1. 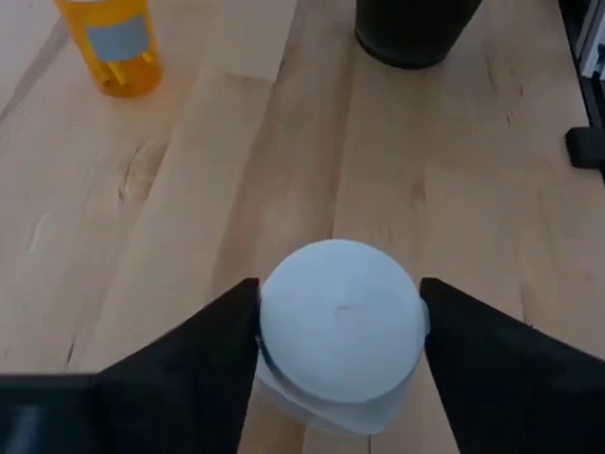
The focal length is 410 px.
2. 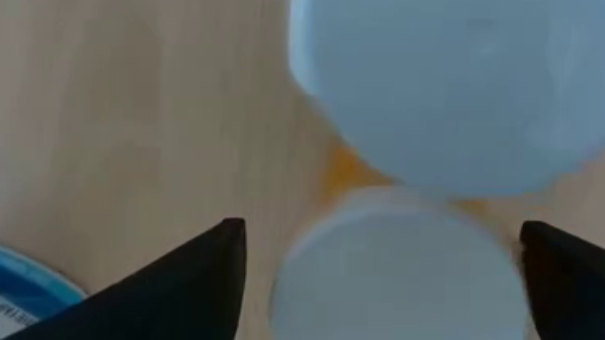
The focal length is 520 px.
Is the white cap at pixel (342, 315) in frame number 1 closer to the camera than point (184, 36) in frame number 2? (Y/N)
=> Y
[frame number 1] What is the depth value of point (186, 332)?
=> 7.4 cm
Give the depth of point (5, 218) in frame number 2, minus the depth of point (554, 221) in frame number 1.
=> -3.7 cm
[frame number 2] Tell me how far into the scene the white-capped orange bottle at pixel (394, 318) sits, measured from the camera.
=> 8.6 cm
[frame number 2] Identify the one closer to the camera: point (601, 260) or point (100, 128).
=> point (601, 260)
